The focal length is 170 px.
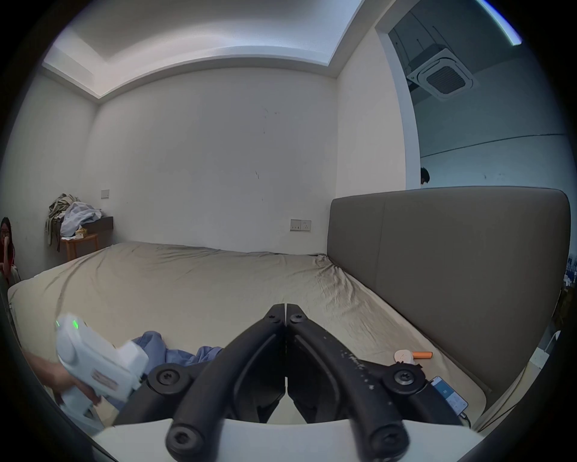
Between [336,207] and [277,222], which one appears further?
[277,222]

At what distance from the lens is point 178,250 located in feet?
3.917

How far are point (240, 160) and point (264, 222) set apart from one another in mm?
550

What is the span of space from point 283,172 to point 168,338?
131.2cm

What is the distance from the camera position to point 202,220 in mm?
1316

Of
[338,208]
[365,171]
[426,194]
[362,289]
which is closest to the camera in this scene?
[426,194]

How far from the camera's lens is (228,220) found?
1345 mm

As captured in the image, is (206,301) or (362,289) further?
(362,289)

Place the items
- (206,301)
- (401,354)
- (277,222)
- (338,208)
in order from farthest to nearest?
1. (277,222)
2. (338,208)
3. (206,301)
4. (401,354)

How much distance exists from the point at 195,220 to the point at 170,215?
0.852 feet

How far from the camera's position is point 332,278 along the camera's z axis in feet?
3.130

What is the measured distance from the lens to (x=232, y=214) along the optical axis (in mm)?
1343

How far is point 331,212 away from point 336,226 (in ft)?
0.515

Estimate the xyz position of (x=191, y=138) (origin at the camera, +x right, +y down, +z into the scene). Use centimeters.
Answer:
(-86.3, -82.6, 120.9)

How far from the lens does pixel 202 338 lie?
39.2 cm

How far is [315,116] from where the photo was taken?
131.2 centimetres

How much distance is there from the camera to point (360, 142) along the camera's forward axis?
0.989 m

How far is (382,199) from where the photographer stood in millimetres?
700

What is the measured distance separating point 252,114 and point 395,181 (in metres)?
1.272

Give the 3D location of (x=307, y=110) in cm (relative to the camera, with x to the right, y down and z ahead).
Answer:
(17.1, -109.9, 129.7)

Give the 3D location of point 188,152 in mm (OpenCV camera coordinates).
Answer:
(-877, -688, 1224)

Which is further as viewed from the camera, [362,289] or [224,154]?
[224,154]

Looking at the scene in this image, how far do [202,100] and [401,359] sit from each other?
2118 mm
